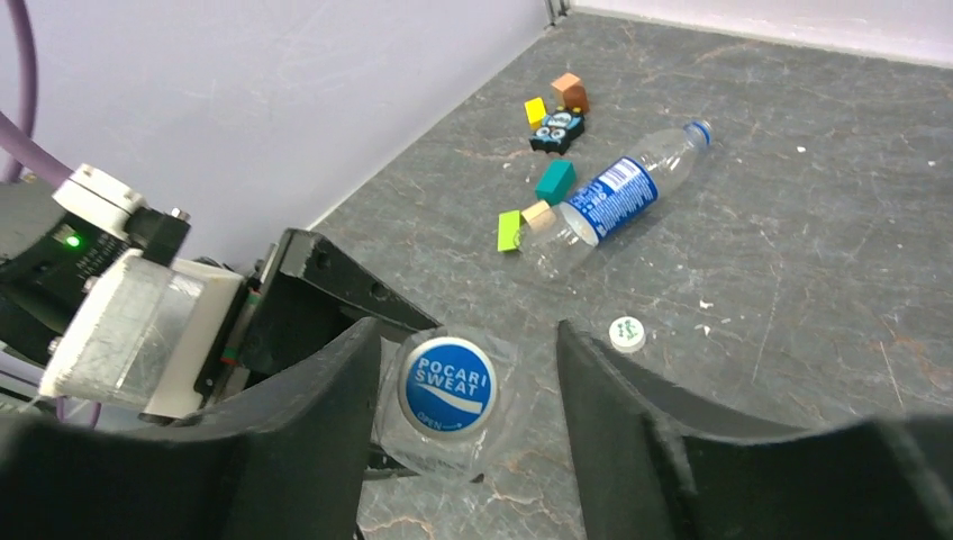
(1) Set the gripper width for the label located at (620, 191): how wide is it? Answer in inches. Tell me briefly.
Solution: The width of the label located at (620, 191) is 2.0 inches.
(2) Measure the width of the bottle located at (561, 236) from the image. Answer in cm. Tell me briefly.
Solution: The bottle located at (561, 236) is approximately 5.4 centimetres in width.
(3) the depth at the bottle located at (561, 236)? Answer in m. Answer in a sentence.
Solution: From the lens, the bottle located at (561, 236) is about 0.484 metres away.
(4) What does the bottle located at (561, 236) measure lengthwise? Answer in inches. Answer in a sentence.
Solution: The estimated length of the bottle located at (561, 236) is 8.8 inches.
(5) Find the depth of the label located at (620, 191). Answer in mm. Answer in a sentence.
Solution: The distance between the lens and the label located at (620, 191) is 464 millimetres.
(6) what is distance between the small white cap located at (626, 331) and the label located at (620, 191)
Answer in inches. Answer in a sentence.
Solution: The segment joining the small white cap located at (626, 331) and the label located at (620, 191) has a length of 5.3 inches.
